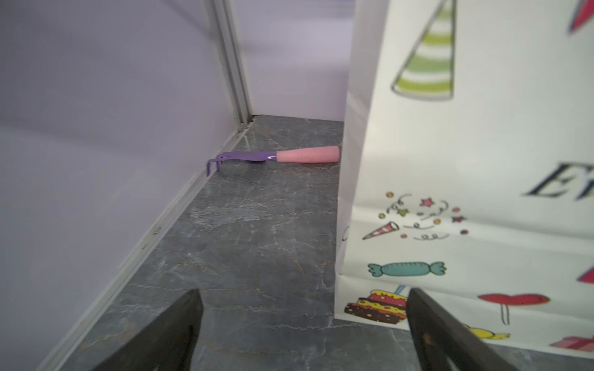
The paper bag at <450, 160> sits 8.1 cm from the camera.
Looking through the camera, the surface at <267, 308> is about 20.2 cm away.
The distance between the camera and the surface at <277, 245> comes out to 24.7 cm.
The distance between the lens and the surface at <521, 72> is 6.2 cm.
